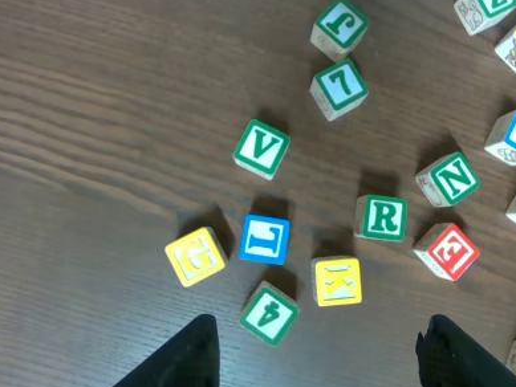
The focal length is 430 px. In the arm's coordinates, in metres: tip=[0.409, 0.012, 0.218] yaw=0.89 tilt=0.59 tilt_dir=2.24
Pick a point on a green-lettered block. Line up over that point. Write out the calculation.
Green-lettered block: pixel (271, 309)
Going straight down, the gripper lands at: (271, 269)
Gap right in the picture ≈ -0.001 m
Gap up in the picture ≈ -0.024 m
Picture right, in the arm's axes = (cos(yaw), sin(yaw)) = (cos(0.89), sin(0.89)) = (0.629, 0.777)
Picture up, in the arm's axes = (-sin(yaw), cos(yaw)) = (-0.777, 0.629)
Move = gap right * picture right + gap up * picture up = -0.001 * (0.629, 0.777) + (-0.024) * (-0.777, 0.629) = (0.018, -0.016) m
Goal = tip + move = (0.409, 0.012) + (0.018, -0.016) = (0.427, -0.004) m
Length of the move = sqrt(0.018^2 + (-0.016)^2) = 0.024 m
Already lined up (within 0.02 m)? 0.024 >= 0.02, so no
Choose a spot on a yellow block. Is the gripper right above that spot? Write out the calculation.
Yellow block: pixel (198, 259)
Going straight down, the gripper lands at: (271, 269)
Gap right in the picture ≈ -0.049 m
Gap up in the picture ≈ 0.009 m
Picture right, in the arm's axes = (cos(yaw), sin(yaw)) = (cos(0.89), sin(0.89)) = (0.629, 0.777)
Picture up, in the arm's axes = (-sin(yaw), cos(yaw)) = (-0.777, 0.629)
Move = gap right * picture right + gap up * picture up = -0.049 * (0.629, 0.777) + 0.009 * (-0.777, 0.629) = (-0.038, -0.032) m
Goal = tip + move = (0.409, 0.012) + (-0.038, -0.032) = (0.371, -0.020) m
Length of the move = sqrt((-0.038)^2 + (-0.032)^2) = 0.050 m
Lined up (within 0.02 m)? 0.050 >= 0.02, so no
